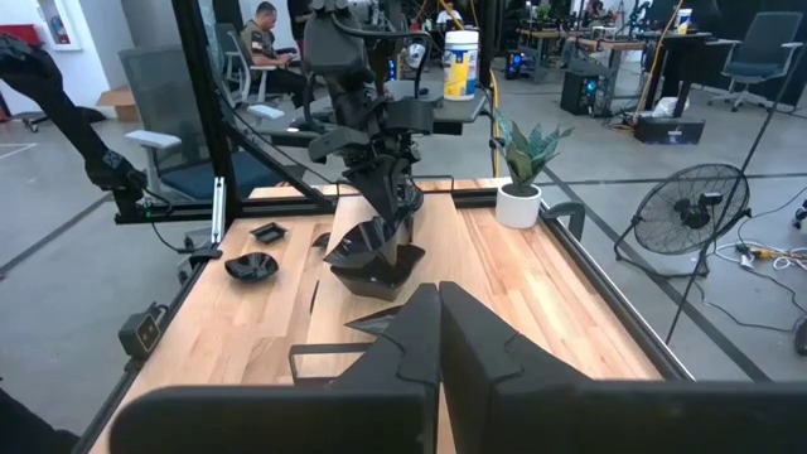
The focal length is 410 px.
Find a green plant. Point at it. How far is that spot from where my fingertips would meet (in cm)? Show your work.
Where the fingertips would meet: pixel (440, 300), depth ~ 10.9 cm
Green plant: pixel (527, 153), depth ~ 82.5 cm
Forward = object depth - fingertip depth = 82.5 - 10.9 = 71.6 cm
Right of the fingertips ~ 24.7 cm
Down from the fingertips ~ -17.5 cm
Total distance = sqrt(forward**2 + right**2 + down**2) = sqrt(71.6**2 + 24.7**2 + (-17.5)**2) = 77.7 cm
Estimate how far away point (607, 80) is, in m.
4.709
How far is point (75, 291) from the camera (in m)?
2.057
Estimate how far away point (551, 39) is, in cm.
575.6
